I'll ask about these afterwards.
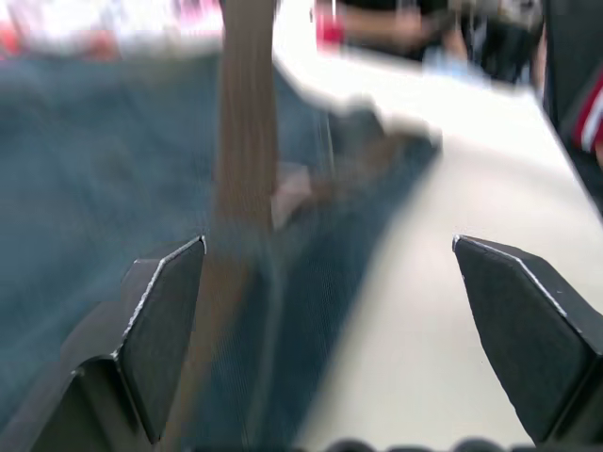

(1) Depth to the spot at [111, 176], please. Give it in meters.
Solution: 0.265 m
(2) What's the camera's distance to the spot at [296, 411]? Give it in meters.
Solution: 0.141 m
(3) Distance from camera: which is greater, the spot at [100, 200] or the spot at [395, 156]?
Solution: the spot at [395, 156]
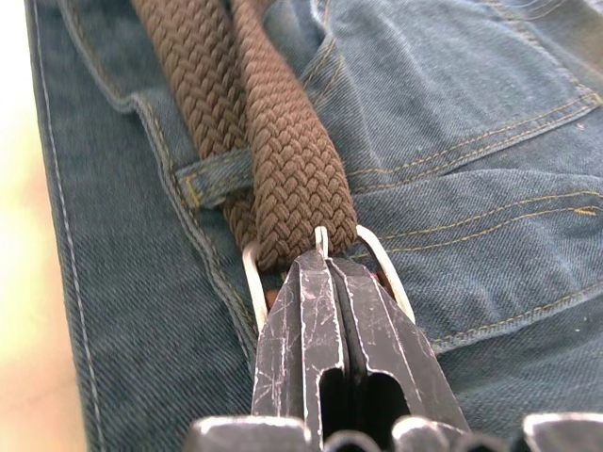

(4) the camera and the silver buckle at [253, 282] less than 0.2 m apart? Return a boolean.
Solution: true
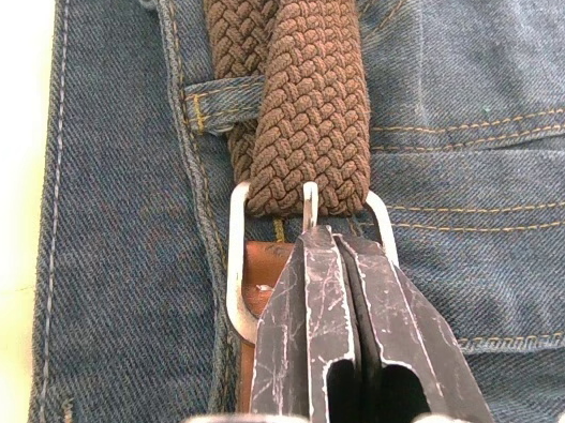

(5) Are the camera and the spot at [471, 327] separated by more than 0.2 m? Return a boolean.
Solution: false
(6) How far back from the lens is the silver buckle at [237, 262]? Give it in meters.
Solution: 0.098 m
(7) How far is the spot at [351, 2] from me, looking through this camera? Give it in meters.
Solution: 0.117 m
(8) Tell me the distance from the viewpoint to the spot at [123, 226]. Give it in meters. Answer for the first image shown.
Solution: 0.223 m
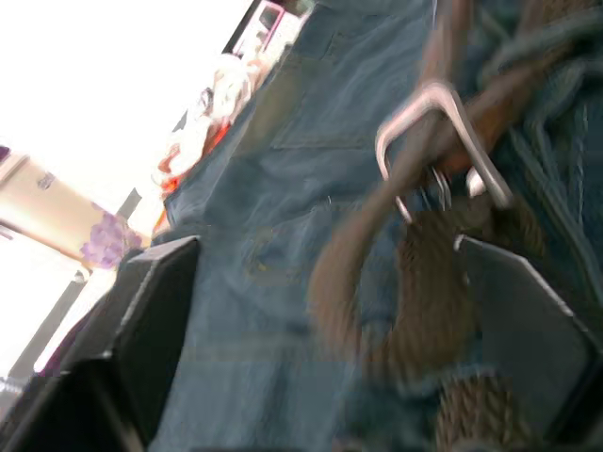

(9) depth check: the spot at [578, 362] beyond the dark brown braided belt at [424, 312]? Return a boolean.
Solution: false
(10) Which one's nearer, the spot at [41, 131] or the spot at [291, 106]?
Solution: the spot at [291, 106]
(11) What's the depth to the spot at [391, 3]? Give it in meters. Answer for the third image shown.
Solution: 0.128 m
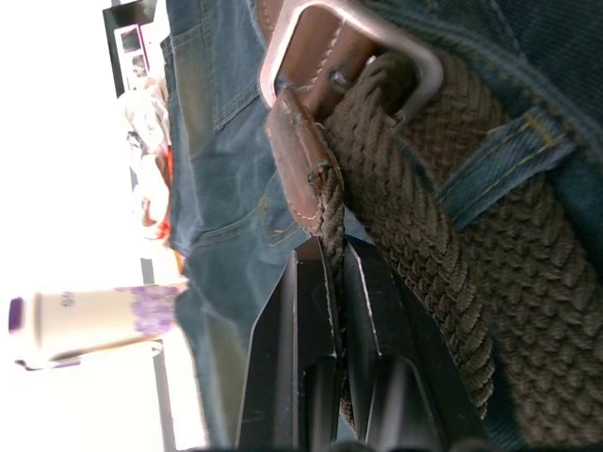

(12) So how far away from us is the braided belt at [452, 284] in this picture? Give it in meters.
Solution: 0.076 m
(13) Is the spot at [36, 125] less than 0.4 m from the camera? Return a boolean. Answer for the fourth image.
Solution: false
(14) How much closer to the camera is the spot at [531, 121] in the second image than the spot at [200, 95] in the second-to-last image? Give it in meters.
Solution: 0.329 m
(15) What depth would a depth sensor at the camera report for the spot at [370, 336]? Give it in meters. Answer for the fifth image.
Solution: 0.063 m
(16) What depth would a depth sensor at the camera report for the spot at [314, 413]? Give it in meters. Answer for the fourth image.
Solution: 0.130 m
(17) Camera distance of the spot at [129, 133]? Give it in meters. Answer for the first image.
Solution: 0.313 m
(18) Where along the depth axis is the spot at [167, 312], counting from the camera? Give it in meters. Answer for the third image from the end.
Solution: 0.100 m
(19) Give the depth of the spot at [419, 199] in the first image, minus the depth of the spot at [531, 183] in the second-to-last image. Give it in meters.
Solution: 0.178 m
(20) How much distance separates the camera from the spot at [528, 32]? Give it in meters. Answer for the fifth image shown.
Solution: 0.081 m
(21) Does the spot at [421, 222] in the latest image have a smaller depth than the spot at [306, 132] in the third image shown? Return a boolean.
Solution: true
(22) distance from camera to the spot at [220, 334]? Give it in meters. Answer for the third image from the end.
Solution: 0.099 m
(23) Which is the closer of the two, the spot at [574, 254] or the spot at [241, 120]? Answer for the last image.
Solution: the spot at [574, 254]
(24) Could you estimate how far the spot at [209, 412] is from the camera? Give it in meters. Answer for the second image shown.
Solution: 0.087 m
